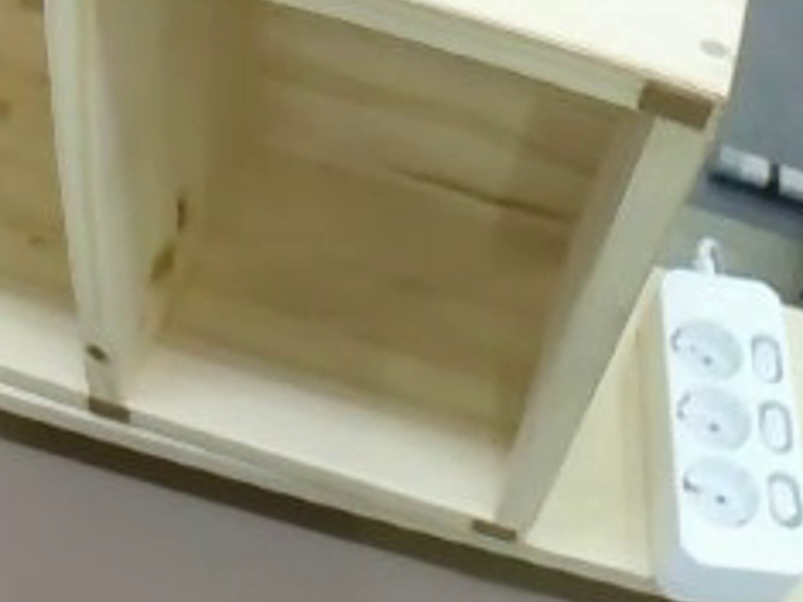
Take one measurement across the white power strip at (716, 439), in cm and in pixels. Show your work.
Actual size: about 7.4 cm
Endpoints: (651, 443), (798, 434)
Apparent size = sqrt((798 - 651)^2 + (443 - 434)^2) = 147 px
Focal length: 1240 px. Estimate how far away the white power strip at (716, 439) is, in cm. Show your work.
Depth = focal length * actual size / apparent size = 1240 * 7.4 / 147 = 62.4 cm
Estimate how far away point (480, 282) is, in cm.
63.3
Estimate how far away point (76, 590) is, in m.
0.558
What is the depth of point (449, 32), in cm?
34.3
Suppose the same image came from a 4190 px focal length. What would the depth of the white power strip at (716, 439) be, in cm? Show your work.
Depth = focal length * actual size / apparent size = 4190 * 7.4 / 147 = 210.9 cm
